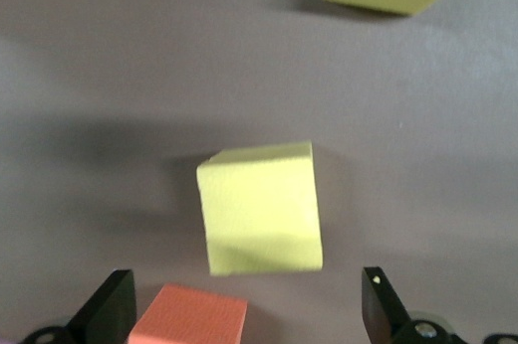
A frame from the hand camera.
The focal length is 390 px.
- how should u move the fingers to reach the orange block @ (188, 328) (side, height, depth)
Measure in centimeters.
- Relative to the jaws and in their own frame, the orange block @ (188, 328) is 3.9 centimeters left, 6.2 centimeters down and 5.5 centimeters forward.
- As viewed from the wrist camera, by how much is the yellow block @ (260, 209) above or below the gripper's line, in centimeters?
- On the wrist cam picture, the yellow block @ (260, 209) is away from where the fingers aim, vertically, by 1.7 centimeters up.
- What's the horizontal offset of the yellow block @ (260, 209) from the tool tip in this view, in centimeters?
- I need to move sideways to line up with the yellow block @ (260, 209), and the move is 0.4 centimeters right.
- If the gripper moves 2 centimeters in the direction it points, is it still short of the yellow block @ (260, 209), or not? Return a boolean.
- True
